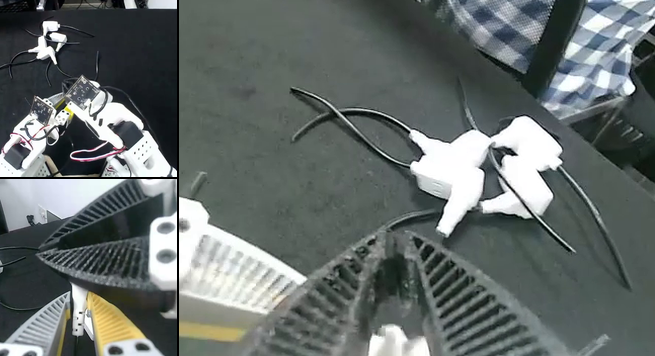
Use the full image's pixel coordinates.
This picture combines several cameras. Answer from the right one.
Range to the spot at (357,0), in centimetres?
about 51.9 centimetres
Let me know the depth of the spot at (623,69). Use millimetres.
about 831 millimetres
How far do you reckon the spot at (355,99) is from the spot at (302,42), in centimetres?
about 8.6 centimetres
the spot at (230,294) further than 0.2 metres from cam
no
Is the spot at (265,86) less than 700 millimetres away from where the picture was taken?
yes
